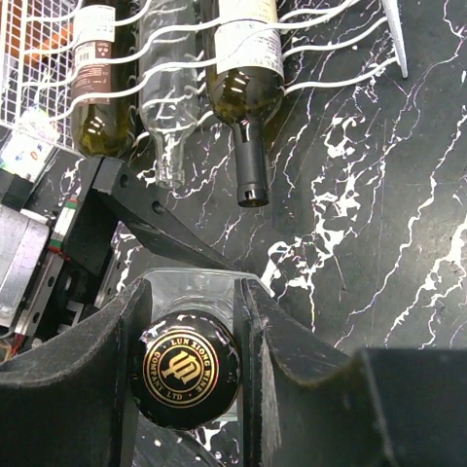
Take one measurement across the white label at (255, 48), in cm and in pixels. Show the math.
True size ≈ 5.9 cm
Edges: (215, 48), (280, 48)
Size in the image = 280 - 215 = 65 px
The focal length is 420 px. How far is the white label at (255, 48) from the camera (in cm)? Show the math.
Depth = focal length * true size / size in the image = 420 * 5.9 / 65 = 38.1 cm
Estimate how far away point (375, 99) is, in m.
0.39
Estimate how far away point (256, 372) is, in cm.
9.4
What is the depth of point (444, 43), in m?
0.36
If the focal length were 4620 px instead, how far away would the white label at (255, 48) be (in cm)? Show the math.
Depth = focal length * true size / size in the image = 4620 * 5.9 / 65 = 419.4 cm
